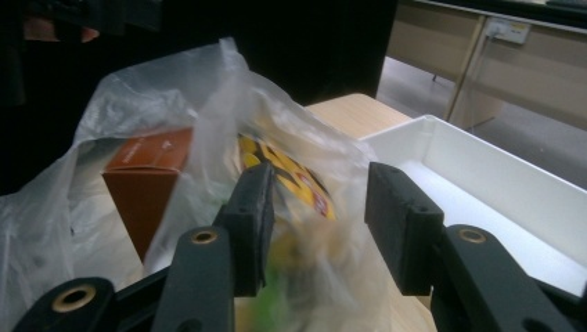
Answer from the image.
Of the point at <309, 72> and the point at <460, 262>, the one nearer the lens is the point at <460, 262>.
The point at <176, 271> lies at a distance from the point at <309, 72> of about 1.58 m.
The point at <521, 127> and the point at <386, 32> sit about 1.29 m from each other.
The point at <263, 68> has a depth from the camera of 1.39 m.
